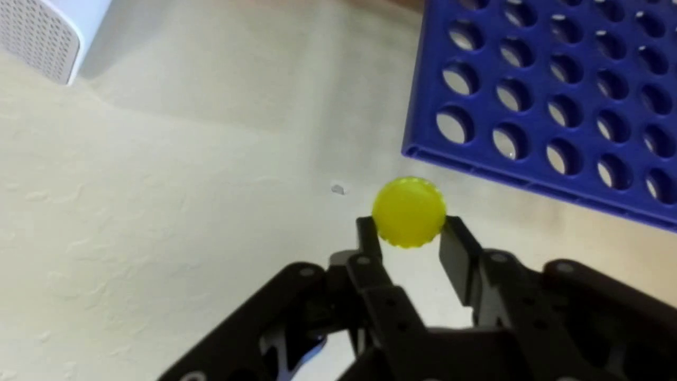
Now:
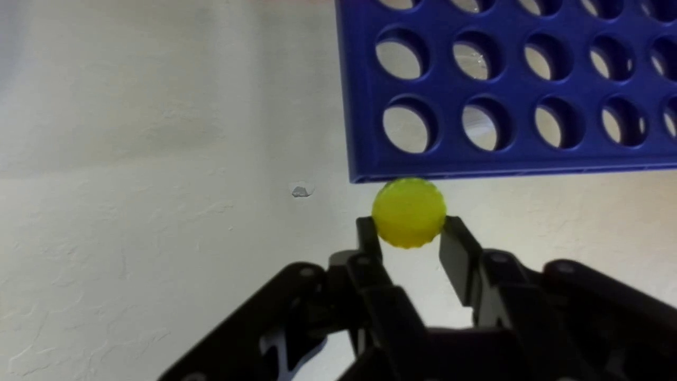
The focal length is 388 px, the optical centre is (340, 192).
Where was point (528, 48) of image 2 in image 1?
[550, 105]
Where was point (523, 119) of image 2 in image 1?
[539, 145]
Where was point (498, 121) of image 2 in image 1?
[518, 145]
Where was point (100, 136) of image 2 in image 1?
[198, 99]
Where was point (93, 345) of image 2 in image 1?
[137, 257]
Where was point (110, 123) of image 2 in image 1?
[208, 92]
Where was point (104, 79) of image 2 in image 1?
[215, 60]
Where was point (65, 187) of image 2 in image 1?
[159, 128]
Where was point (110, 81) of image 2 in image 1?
[218, 63]
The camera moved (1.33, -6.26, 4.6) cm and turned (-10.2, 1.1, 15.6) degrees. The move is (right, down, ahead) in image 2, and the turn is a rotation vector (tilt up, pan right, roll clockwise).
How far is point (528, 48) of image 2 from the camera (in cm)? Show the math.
In image 1: (550, 105)
Lens distortion: small
With the camera's turn undone = (550, 105) rotated by (10.2, -1.1, -15.6) degrees = (513, -27)
Disparity in y = -27 - 48 = -75 px
Pixels from centre = -27 - 192 = -219 px
Depth = (focal length * move down - pixels from centre * move ahead) / disparity = (388 * (-6.26) - (-219) * 4.6) / (-75) = (-2428.88 - (-1007.4)) / (-75) = -1421.48 / (-75) = 19.0 cm
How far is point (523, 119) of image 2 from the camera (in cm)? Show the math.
In image 1: (539, 145)
Lens distortion: small
With the camera's turn undone = (539, 145) rotated by (10.2, -1.1, -15.6) degrees = (509, 20)
Disparity in y = 20 - 119 = -99 px
Pixels from centre = 20 - 192 = -172 px
Depth = (focal length * move down - pixels from centre * move ahead) / disparity = (388 * (-6.26) - (-172) * 4.6) / (-99) = (-2428.88 - (-791.2)) / (-99) = -1637.68 / (-99) = 16.5 cm
